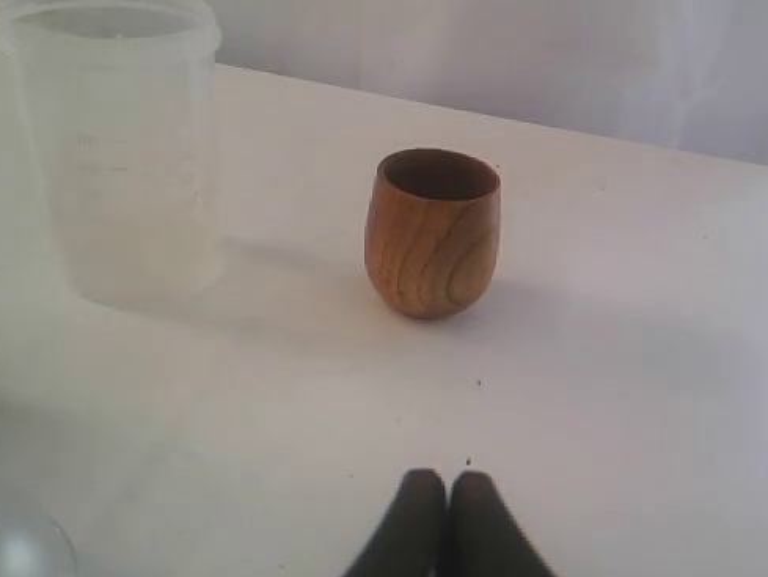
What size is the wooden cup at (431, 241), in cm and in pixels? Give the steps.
Actual size: about 9.6 cm
Endpoints: (427, 318), (437, 149)
Apparent size = sqrt((437 - 427)^2 + (318 - 149)^2) = 169 px
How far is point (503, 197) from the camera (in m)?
0.593
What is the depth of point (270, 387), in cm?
38.3
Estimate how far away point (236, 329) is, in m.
0.419
